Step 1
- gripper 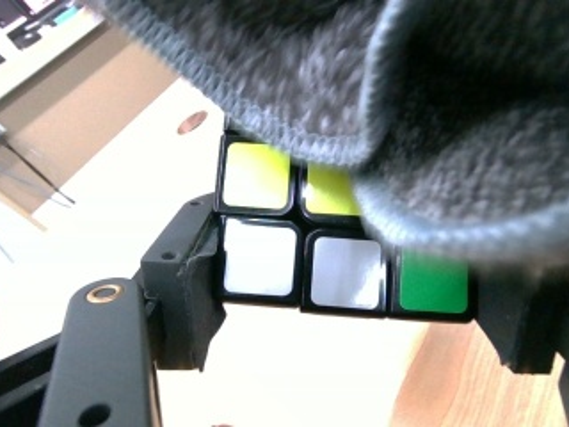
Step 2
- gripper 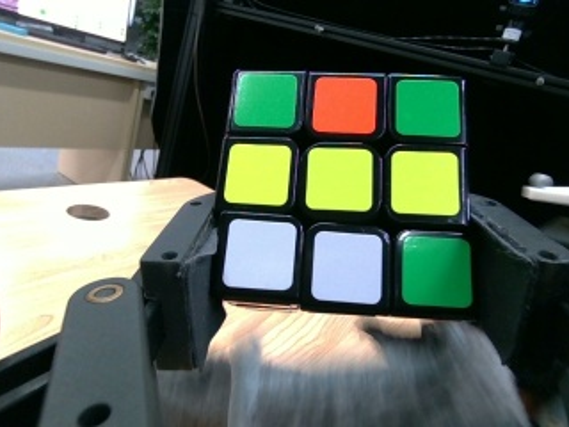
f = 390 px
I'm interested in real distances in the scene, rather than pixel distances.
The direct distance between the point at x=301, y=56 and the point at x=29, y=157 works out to 1434mm.
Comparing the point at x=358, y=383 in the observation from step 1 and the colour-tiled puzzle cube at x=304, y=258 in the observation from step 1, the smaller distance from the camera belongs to the colour-tiled puzzle cube at x=304, y=258 in the observation from step 1.
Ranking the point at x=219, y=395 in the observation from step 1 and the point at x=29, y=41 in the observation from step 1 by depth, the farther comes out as the point at x=29, y=41 in the observation from step 1.
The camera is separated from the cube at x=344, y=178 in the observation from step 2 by 91mm.
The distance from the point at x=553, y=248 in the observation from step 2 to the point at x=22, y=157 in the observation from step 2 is 2232mm.
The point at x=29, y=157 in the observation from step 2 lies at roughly 1897mm from the camera.
